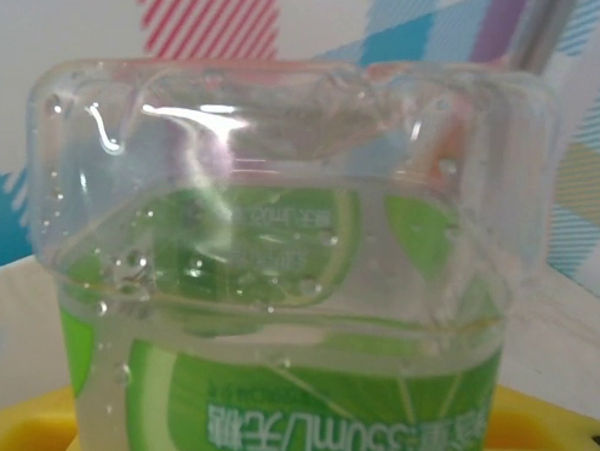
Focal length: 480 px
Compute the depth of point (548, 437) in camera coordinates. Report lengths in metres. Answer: About 0.069m
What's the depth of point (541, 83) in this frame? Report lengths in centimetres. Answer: About 56.4cm
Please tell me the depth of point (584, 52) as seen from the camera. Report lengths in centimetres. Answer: About 52.7cm
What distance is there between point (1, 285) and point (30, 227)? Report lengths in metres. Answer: About 0.034m
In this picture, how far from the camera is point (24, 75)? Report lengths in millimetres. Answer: About 200mm
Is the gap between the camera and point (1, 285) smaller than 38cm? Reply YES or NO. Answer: YES
